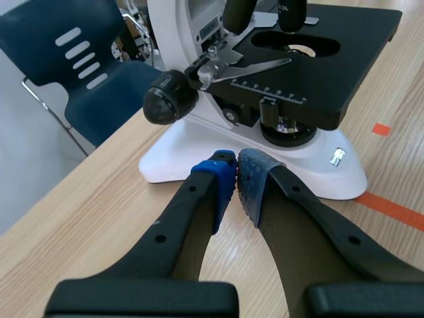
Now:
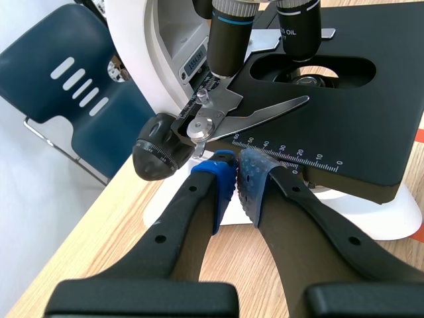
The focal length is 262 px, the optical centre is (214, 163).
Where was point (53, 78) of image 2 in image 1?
[58, 45]
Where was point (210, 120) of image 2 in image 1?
[216, 67]
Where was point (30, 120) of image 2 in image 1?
[28, 80]
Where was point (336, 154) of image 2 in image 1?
[303, 94]
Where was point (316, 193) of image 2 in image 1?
[288, 151]
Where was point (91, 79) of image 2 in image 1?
[93, 53]
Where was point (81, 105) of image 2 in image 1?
[80, 76]
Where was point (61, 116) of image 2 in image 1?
[59, 83]
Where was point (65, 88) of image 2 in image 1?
[67, 57]
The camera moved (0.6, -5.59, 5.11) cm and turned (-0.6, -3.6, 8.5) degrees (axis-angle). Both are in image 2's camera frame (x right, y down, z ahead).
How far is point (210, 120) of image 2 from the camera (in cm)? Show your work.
Match in image 1: (216, 67)
Lens distortion: small
Corrected for the turn = (216, 67) rotated by (0.6, 3.6, -8.5) degrees = (218, 63)
Shift in y = 63 - 120 = -57 px
Pixels from centre = 63 - 163 = -100 px
Depth = (focal length * move down - pixels from centre * move ahead) / shift = (262 * (-5.59) - (-100) * 5.11) / (-57) = (-1464.58 - (-511)) / (-57) = -953.58 / (-57) = 16.7 cm
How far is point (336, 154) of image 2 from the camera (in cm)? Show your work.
Match in image 1: (303, 94)
Lens distortion: small
Corrected for the turn = (303, 94) rotated by (0.6, 3.6, -8.5) degrees = (310, 76)
Shift in y = 76 - 154 = -78 px
Pixels from centre = 76 - 163 = -87 px
Depth = (focal length * move down - pixels from centre * move ahead) / shift = (262 * (-5.59) - (-87) * 5.11) / (-78) = (-1464.58 - (-444.57)) / (-78) = -1020.01 / (-78) = 13.1 cm
